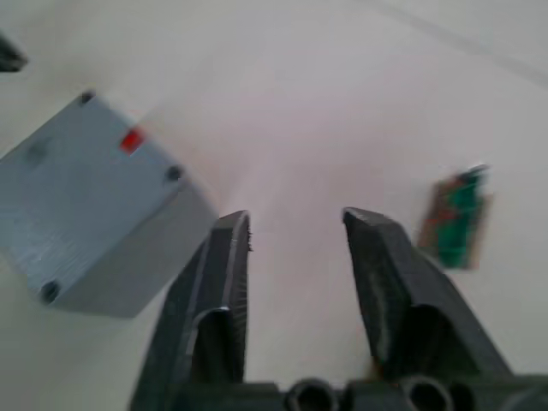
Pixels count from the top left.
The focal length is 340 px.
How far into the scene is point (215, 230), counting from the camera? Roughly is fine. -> 8 cm
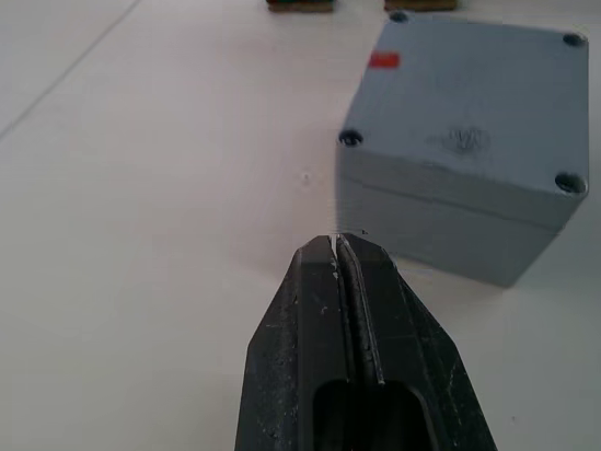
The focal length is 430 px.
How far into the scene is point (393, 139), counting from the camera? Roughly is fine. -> 13 cm
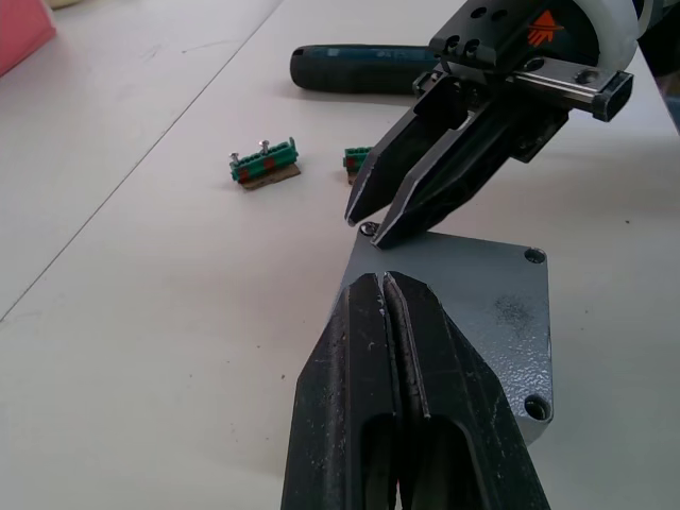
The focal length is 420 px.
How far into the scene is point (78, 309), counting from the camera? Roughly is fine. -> 23 cm
